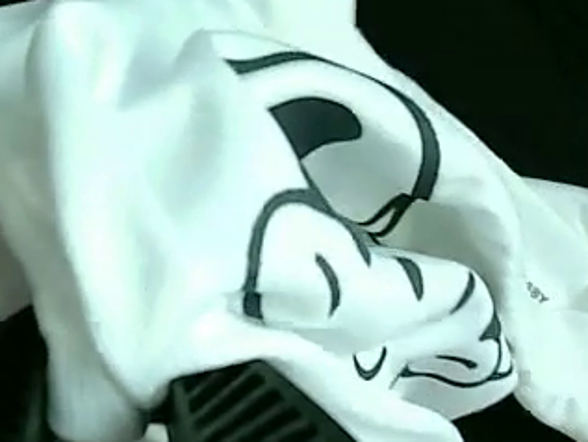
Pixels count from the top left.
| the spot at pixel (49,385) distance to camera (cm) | 12.5 |
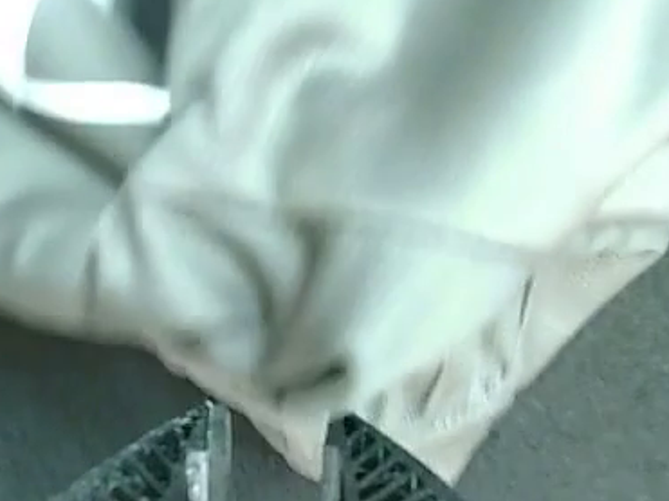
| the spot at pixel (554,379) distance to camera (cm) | 20.8 |
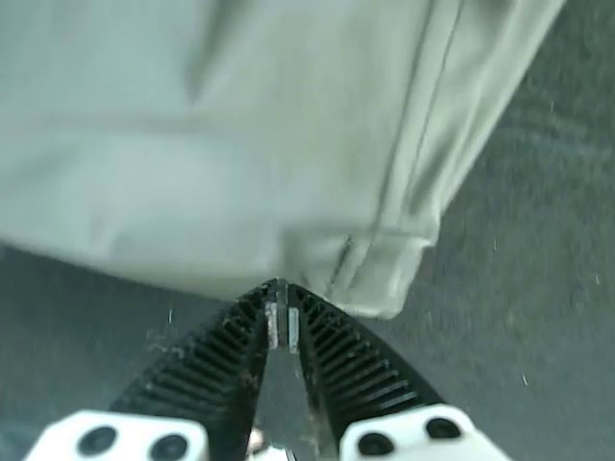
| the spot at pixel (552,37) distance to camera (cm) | 13.3 |
